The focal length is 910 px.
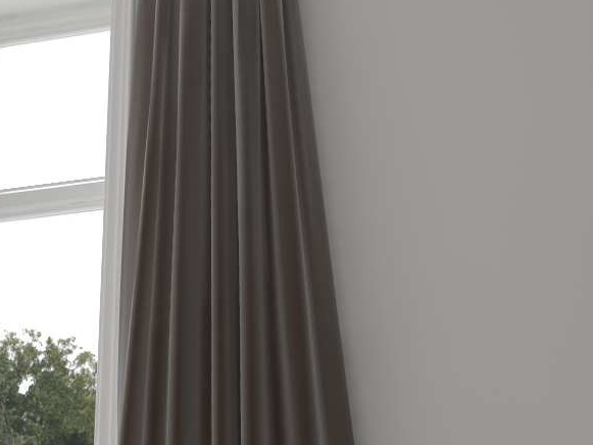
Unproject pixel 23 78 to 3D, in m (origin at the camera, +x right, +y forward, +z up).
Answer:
(-0.86, 2.82, 0.45)

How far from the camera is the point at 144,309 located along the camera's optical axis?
76.0 inches

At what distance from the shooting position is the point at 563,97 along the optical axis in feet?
6.77

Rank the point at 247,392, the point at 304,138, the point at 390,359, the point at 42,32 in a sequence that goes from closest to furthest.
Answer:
the point at 247,392 < the point at 390,359 < the point at 304,138 < the point at 42,32

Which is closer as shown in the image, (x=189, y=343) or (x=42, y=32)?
(x=189, y=343)

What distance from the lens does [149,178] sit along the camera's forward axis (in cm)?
204

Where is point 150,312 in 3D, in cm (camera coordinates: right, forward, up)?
(-31, 194, -19)

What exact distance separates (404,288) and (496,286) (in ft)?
0.64

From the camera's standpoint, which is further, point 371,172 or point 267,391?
point 371,172

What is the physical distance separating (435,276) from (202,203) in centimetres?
54

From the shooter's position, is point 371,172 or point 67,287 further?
point 67,287

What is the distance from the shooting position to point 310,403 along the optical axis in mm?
1808

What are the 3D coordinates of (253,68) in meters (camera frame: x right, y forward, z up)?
(-0.10, 2.11, 0.36)

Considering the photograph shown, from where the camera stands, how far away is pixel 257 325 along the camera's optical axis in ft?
6.08

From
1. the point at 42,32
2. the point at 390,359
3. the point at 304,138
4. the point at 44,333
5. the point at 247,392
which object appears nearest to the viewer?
the point at 247,392

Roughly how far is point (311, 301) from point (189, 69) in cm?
63

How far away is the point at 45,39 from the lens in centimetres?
285

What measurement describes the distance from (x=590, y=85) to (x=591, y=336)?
1.91ft

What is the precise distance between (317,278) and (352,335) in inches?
5.7

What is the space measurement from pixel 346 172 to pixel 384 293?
0.30 metres

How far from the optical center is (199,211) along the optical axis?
2.02 metres

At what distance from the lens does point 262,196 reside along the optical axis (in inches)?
79.5

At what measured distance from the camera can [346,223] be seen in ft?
6.76
